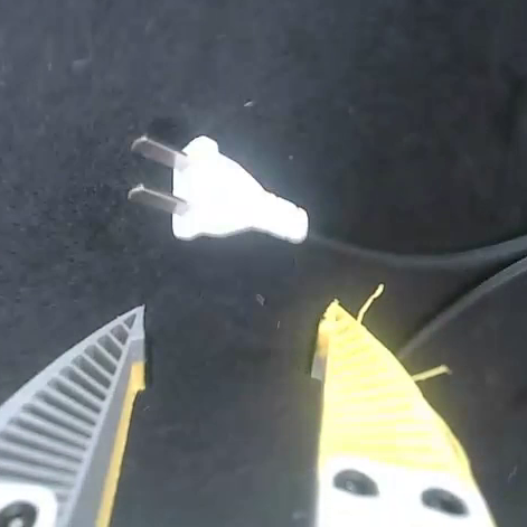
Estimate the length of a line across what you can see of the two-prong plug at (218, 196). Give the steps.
Physical span: about 2.3 cm
Opposite edges: (218, 236), (220, 151)
Span in the image = sqrt((220 - 218)^2 + (236 - 151)^2) = 85 px
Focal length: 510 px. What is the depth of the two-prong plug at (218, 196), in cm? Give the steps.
Depth = focal length * physical span / span in the image = 510 * 2.3 / 85 = 13.8 cm
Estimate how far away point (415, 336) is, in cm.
17.0
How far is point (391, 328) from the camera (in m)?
0.168
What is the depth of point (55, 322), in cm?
16.1
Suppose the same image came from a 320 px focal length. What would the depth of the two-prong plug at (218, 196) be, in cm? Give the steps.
Depth = focal length * physical span / span in the image = 320 * 2.3 / 85 = 8.7 cm
